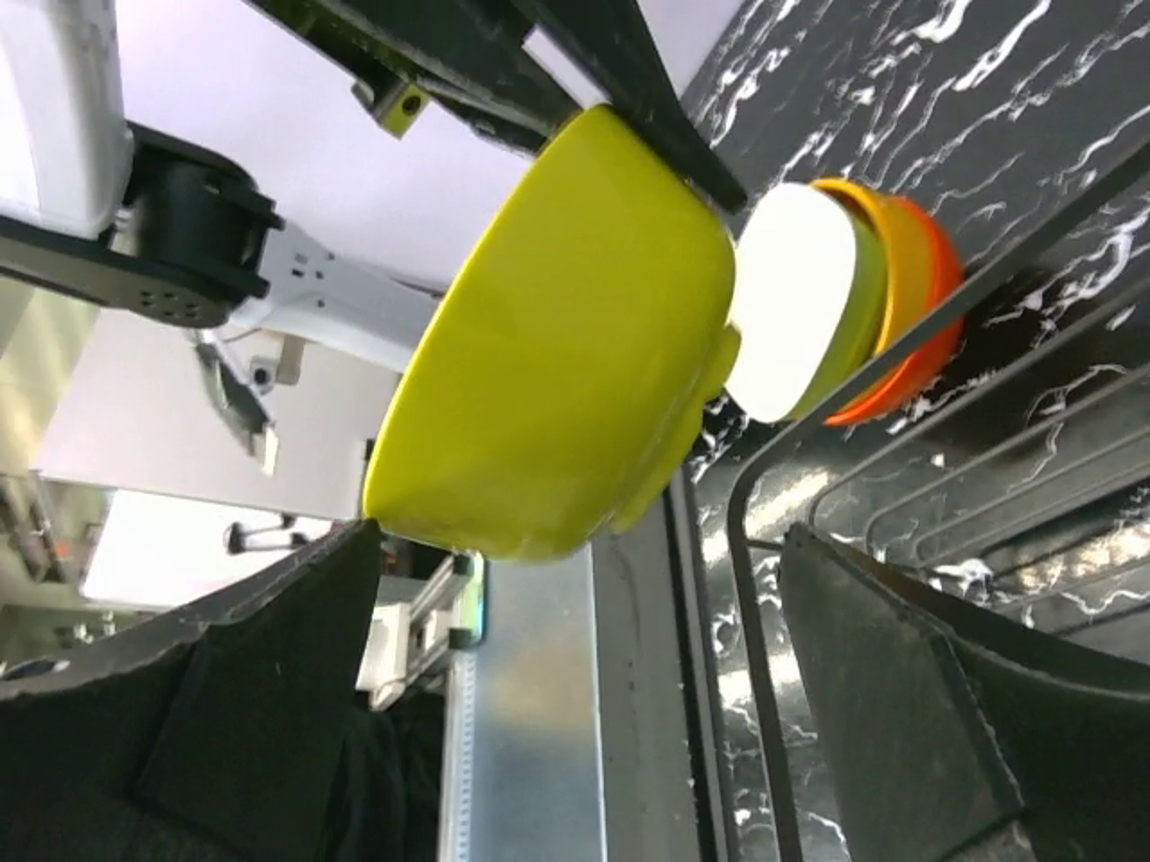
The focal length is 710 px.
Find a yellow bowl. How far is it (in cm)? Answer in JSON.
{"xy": [572, 354], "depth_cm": 12.4}
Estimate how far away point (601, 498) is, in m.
0.138
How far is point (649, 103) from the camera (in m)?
0.138
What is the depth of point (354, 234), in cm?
85.3
